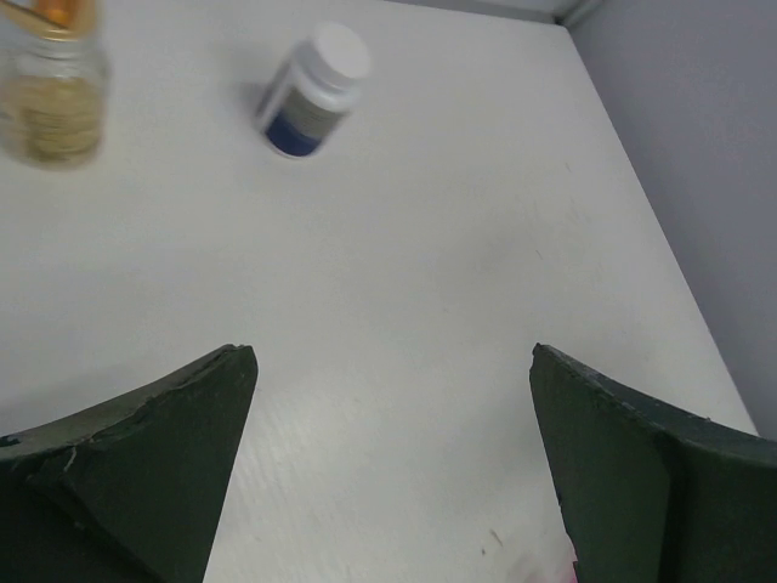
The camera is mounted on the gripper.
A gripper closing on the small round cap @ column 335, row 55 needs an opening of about 4 cm.
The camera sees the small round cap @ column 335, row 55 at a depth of 27 cm.
